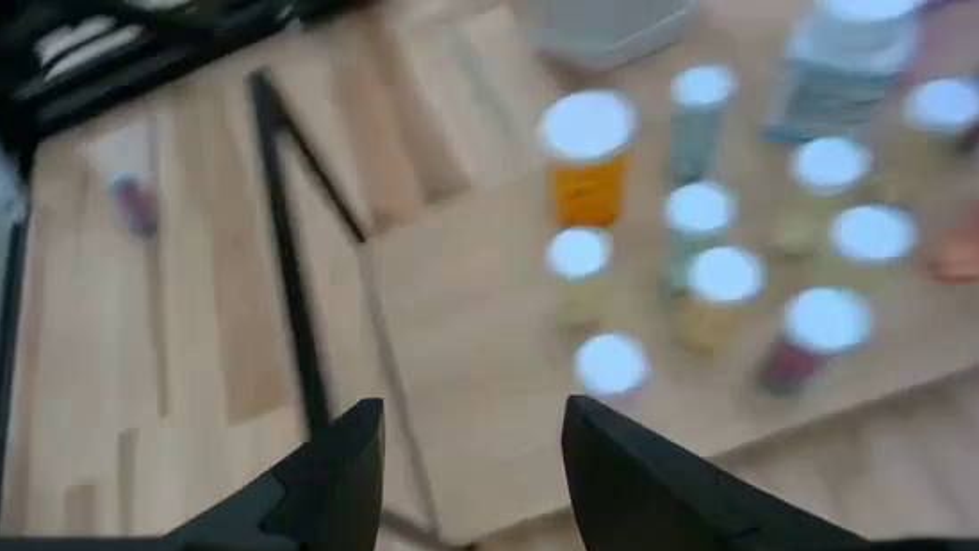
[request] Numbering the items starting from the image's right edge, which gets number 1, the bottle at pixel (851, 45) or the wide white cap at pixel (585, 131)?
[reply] the bottle
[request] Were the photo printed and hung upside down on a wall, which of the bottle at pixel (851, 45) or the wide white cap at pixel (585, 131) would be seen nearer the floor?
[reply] the bottle
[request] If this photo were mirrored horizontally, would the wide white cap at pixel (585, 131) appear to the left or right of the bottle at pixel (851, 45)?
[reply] right
